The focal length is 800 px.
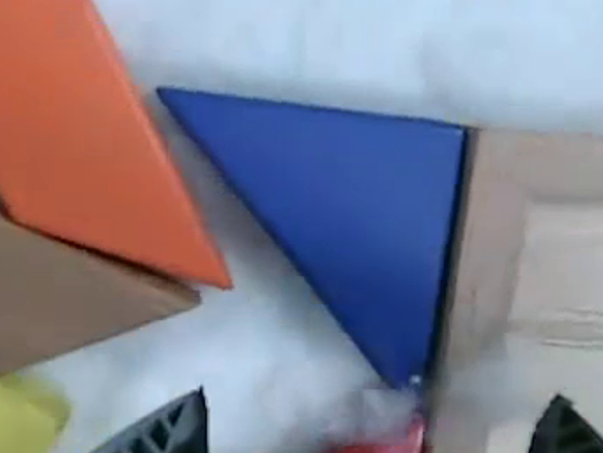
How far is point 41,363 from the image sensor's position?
130 mm

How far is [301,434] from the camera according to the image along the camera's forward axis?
140 mm

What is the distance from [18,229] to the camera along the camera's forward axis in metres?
0.12

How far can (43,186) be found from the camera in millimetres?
122

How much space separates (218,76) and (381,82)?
0.03 meters

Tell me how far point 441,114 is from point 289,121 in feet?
0.09

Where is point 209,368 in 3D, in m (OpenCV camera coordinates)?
(-0.016, 0.025, 0.136)

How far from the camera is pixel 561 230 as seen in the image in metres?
0.14

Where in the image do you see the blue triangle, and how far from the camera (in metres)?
(351, 230), 0.130 metres

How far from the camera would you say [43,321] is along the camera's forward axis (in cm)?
12.7

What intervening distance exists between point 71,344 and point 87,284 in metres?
0.01

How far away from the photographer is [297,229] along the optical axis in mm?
128

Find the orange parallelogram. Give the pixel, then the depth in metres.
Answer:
(32, 117), 0.120 metres

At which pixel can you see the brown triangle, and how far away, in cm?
(32,296), 12.6 cm

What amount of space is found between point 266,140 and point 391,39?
2.6 centimetres

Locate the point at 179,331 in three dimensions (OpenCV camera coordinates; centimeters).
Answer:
(-2.1, 1.8, 13.4)

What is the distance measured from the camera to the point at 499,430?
142 mm
